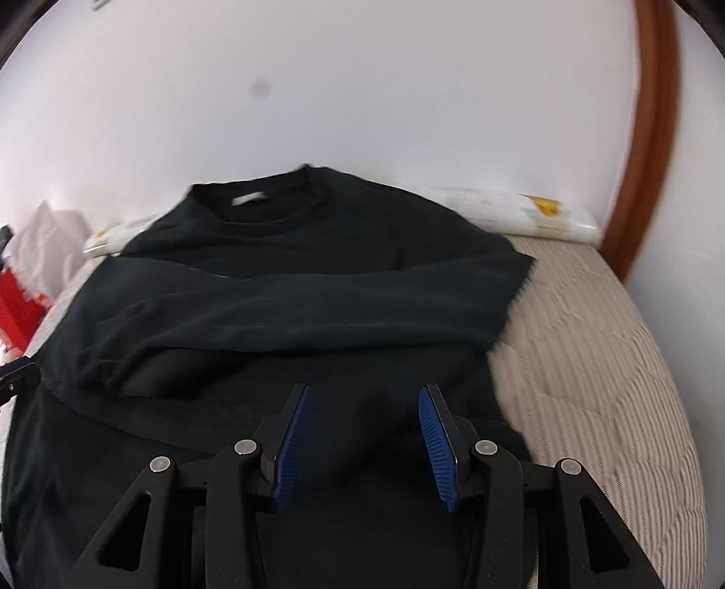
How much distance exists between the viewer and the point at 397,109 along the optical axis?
1.035ft

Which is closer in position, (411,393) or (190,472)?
(190,472)

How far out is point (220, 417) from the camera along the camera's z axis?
0.484 ft

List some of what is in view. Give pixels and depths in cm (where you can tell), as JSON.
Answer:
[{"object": "black sweatshirt", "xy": [283, 296]}, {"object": "striped mattress", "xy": [599, 354], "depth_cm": 19.4}]

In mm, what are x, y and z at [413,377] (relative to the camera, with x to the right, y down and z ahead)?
(29, 47, 162)

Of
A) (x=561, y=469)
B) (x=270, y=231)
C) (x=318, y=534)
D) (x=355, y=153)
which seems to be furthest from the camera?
(x=355, y=153)

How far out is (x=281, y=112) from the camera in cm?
31.8

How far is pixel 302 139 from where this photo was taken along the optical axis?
1.124 ft

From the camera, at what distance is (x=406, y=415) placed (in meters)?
0.145

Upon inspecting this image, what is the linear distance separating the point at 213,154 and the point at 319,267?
10.46 inches

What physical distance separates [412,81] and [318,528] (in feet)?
1.385

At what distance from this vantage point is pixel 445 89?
29.2 centimetres

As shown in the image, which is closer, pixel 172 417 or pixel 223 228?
pixel 172 417

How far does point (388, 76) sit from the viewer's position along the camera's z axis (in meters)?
0.287

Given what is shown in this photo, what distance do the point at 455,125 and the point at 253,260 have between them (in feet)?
0.969

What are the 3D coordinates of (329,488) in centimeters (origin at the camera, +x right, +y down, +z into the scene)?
(-1.7, 9.4, 12.1)

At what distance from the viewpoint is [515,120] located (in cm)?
30.6

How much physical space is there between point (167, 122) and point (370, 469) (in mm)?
483
